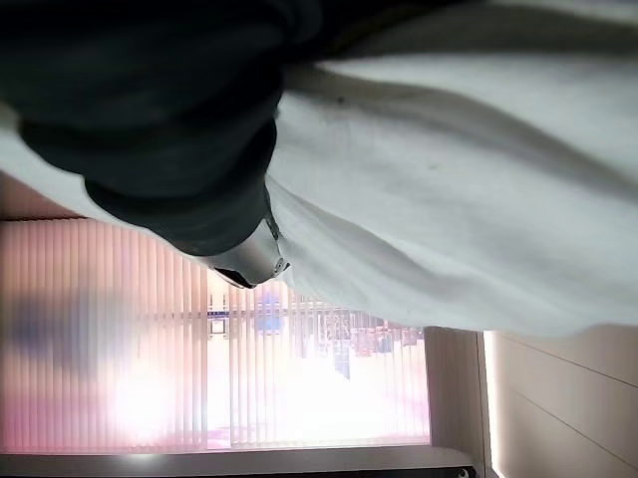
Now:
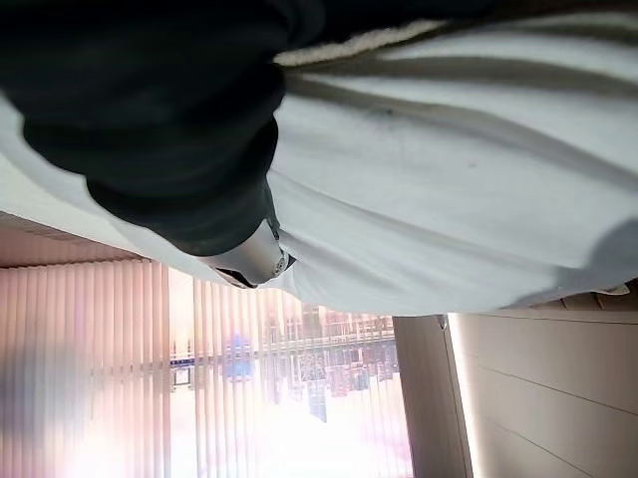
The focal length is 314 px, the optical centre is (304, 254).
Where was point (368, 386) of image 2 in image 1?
[391, 350]
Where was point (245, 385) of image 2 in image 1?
[275, 339]
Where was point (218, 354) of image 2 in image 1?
[251, 308]
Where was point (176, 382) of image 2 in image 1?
[213, 331]
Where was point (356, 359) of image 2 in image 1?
[381, 324]
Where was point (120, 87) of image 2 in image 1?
moved
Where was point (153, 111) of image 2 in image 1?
moved
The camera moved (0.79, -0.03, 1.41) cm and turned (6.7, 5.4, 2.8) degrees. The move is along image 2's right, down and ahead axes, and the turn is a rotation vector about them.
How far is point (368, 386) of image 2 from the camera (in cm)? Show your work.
Same point in image 1: (391, 350)
Lens distortion: small
Corrected for the turn = (391, 350) rotated by (-6.7, -5.4, -2.8) degrees = (368, 385)
Parallax in y = 385 - 386 = -1 px, too small to triangulate
Estimated depth ≈ 157.7 cm
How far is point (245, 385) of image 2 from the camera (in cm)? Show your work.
Same point in image 1: (275, 339)
Lens distortion: small
Corrected for the turn = (275, 339) rotated by (-6.7, -5.4, -2.8) degrees = (248, 383)
Parallax in x = 248 - 245 = 3 px, too small to triangulate
Estimated depth ≈ 154.4 cm
